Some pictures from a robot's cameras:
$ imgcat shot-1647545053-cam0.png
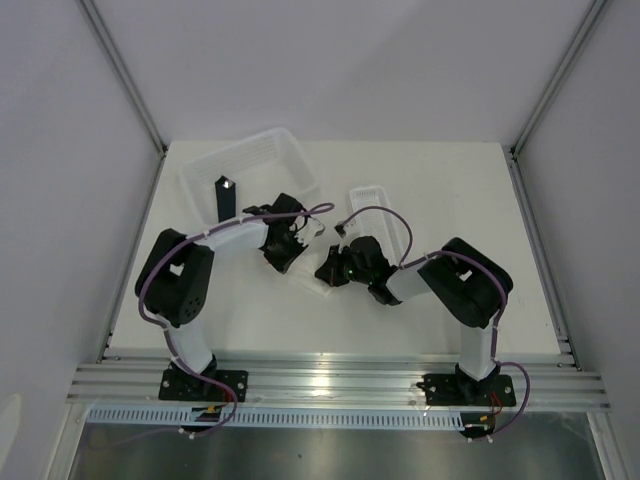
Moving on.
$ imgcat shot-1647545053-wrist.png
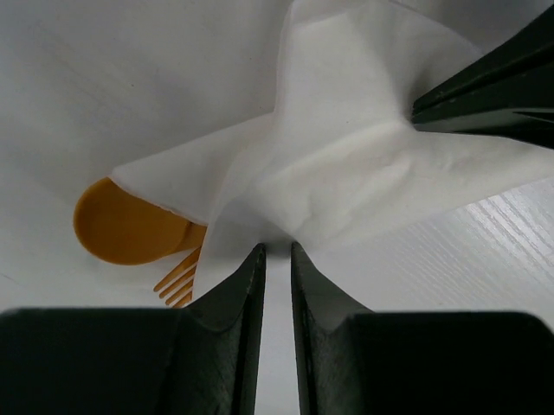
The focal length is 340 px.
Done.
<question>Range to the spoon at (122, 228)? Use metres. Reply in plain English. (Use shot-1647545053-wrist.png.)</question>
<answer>About 0.156 meters from the camera.</answer>
